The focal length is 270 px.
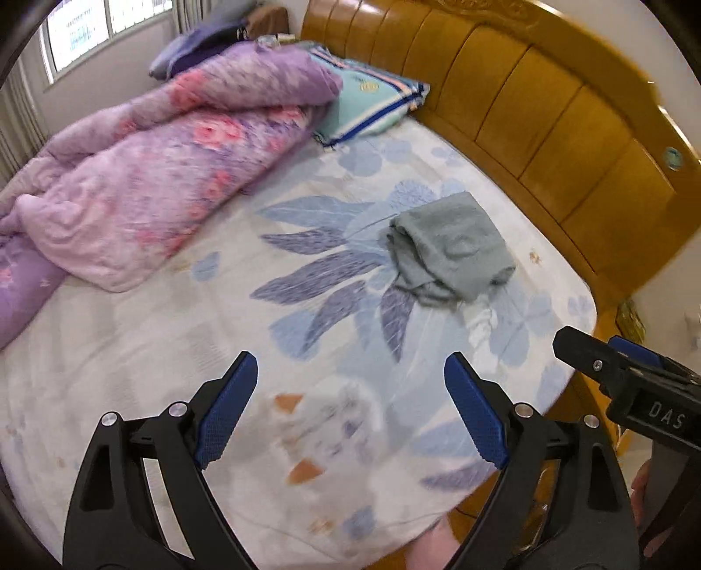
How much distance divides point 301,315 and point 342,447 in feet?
0.761

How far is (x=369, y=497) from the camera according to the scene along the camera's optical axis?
1.049 ft

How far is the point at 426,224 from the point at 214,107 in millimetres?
527

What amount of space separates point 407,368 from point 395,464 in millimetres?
164

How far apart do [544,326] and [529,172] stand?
1.282 feet

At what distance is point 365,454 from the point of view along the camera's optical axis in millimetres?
356

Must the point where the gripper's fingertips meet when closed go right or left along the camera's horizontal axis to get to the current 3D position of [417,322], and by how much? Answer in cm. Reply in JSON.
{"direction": "right", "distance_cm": 12.0}

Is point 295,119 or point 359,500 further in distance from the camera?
point 295,119

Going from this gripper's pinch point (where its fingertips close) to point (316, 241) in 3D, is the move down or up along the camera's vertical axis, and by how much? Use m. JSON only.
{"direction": "up", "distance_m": 0.114}

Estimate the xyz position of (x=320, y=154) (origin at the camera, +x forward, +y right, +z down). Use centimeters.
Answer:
(64.1, -7.8, -32.9)

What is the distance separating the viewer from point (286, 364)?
0.410 meters

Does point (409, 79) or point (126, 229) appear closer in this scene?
point (126, 229)

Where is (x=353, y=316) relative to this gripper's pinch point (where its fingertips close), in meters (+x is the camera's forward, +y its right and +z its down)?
(0.329, 0.007, 0.025)

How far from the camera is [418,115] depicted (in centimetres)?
73.5

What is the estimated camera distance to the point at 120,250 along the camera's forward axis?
0.403 metres

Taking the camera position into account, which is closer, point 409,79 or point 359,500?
point 359,500

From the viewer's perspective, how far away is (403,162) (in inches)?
25.57

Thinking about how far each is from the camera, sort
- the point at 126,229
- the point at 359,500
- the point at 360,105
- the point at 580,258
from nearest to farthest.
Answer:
the point at 359,500 < the point at 126,229 < the point at 580,258 < the point at 360,105

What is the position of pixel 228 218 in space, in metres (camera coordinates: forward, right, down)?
(0.529, -0.264, -0.136)

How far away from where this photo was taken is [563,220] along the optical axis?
1.686ft

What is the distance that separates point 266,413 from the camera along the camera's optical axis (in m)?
0.367

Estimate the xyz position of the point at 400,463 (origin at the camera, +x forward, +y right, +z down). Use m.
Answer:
(0.352, 0.080, 0.291)

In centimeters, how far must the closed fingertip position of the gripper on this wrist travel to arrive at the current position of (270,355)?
32.3

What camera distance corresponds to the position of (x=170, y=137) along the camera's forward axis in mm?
429

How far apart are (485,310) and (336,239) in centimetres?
33.3

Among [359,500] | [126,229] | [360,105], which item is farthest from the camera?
[360,105]

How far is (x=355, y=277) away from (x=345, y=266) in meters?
0.030
